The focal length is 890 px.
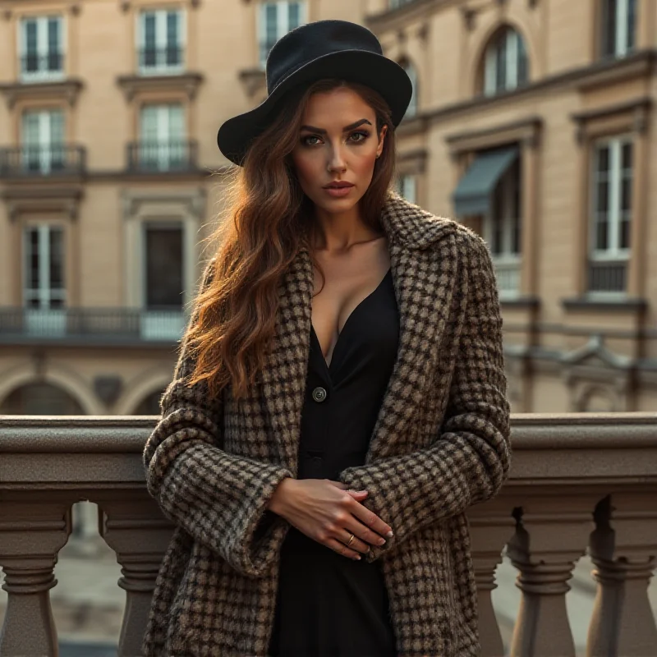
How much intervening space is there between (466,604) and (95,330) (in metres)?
20.5

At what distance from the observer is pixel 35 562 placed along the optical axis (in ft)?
7.71

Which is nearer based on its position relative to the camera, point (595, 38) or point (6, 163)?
point (595, 38)

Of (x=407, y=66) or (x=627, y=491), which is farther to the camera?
(x=407, y=66)

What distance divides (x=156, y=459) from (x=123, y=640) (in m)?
0.60

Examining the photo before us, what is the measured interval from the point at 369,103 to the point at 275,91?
0.24m

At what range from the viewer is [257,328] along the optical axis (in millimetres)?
2061

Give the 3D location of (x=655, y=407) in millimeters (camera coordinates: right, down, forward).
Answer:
(4615, 1118, 12531)

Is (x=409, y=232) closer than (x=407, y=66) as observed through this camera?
Yes

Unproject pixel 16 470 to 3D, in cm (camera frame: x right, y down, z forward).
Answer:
(-80, 36, 227)

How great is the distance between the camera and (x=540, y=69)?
1482 cm

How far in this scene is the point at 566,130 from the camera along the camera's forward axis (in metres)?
14.4

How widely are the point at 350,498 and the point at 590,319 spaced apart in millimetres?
12609

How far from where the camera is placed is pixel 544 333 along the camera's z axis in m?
15.1

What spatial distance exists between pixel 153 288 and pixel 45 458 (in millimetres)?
20935

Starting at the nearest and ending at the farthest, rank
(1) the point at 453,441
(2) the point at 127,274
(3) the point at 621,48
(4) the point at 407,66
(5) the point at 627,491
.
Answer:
(1) the point at 453,441 < (5) the point at 627,491 < (3) the point at 621,48 < (4) the point at 407,66 < (2) the point at 127,274

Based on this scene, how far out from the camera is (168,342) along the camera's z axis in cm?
2066

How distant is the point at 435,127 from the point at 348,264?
16.1 m

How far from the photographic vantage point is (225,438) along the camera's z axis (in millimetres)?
2145

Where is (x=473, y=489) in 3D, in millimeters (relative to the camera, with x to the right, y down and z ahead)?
(335, 373, 2053)

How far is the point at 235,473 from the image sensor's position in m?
2.00

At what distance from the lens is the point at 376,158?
2.26 metres

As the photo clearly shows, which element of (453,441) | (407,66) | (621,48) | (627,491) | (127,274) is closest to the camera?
(453,441)
